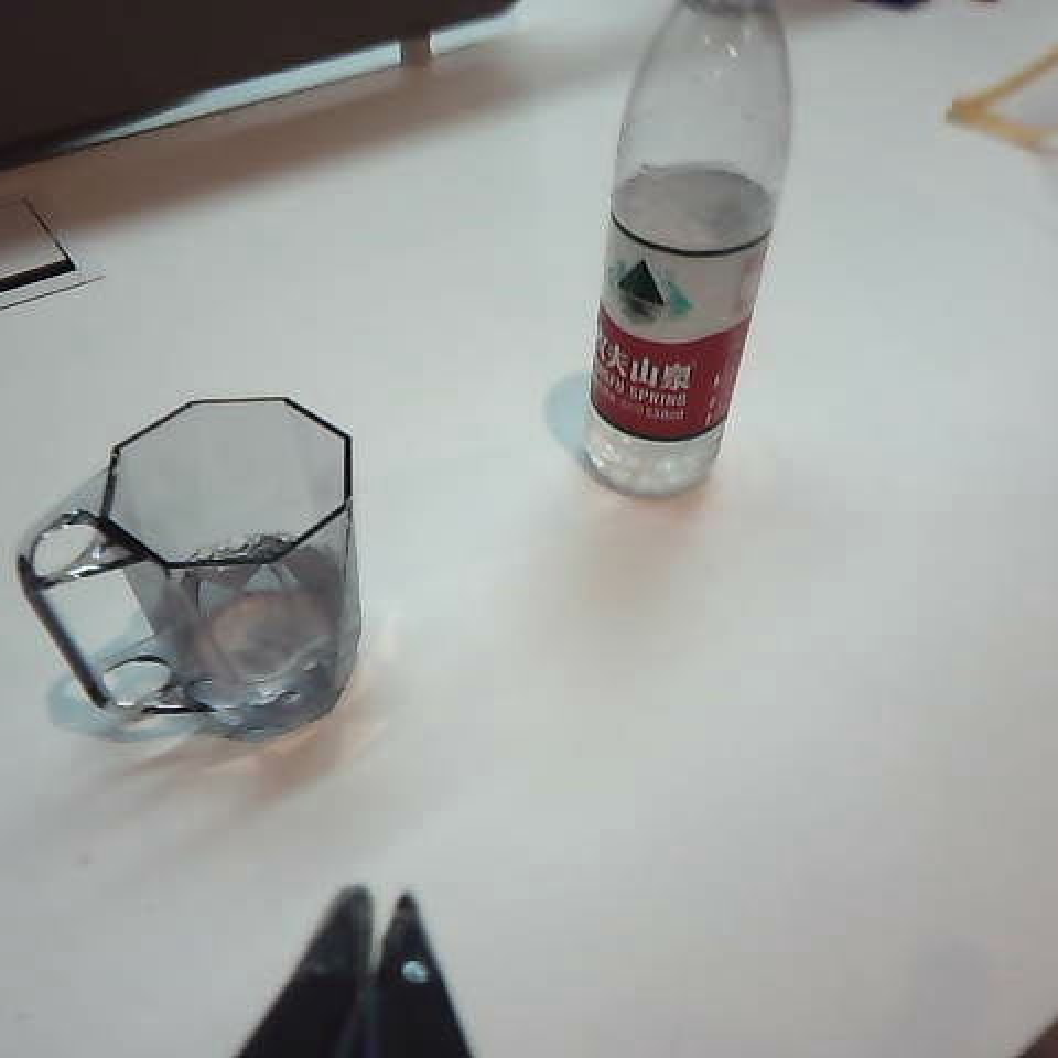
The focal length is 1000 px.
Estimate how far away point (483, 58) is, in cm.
78.6
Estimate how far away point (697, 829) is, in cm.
34.6
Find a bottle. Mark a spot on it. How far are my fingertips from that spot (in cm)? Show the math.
Where the fingertips would meet: at (379, 932), depth ≈ 9.5 cm
Bottle: at (706, 131), depth ≈ 35.6 cm
Forward = object depth - fingertip depth = 35.6 - 9.5 = 26.1 cm
Right of the fingertips ≈ 9.0 cm
Down from the fingertips ≈ -18.0 cm
Distance = √(forward² + right² + down²) = √(26.1² + 9.0² + (-18.0)²) = 33.0 cm
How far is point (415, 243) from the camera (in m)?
0.605
